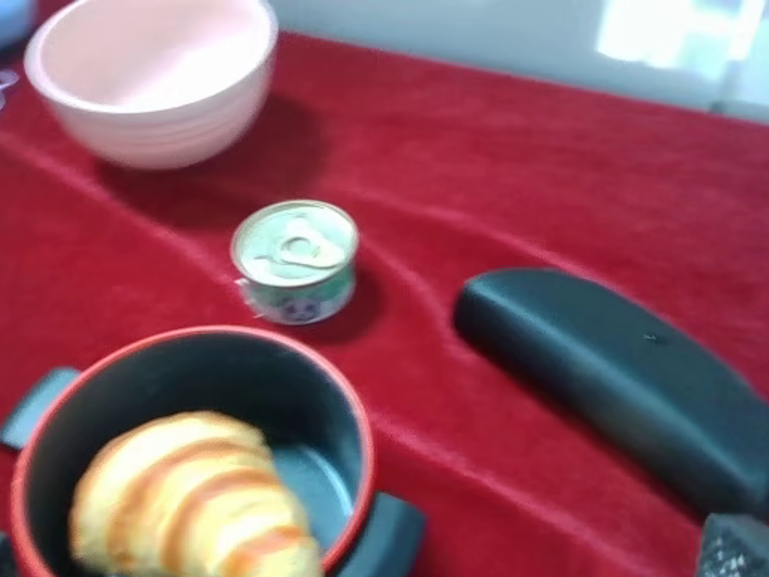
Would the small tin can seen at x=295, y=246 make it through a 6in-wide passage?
yes
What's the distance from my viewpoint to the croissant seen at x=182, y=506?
About 33.9cm.
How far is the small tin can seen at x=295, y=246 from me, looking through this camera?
Maybe 49.5cm.
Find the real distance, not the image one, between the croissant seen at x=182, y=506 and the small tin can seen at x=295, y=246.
It's about 19.8cm.
